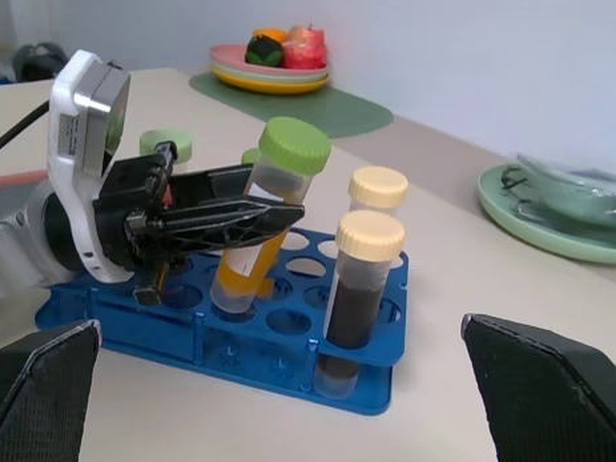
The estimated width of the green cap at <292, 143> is 3.2cm.
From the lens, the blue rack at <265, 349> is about 32.4cm away.
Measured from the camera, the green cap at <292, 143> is 23.4cm away.
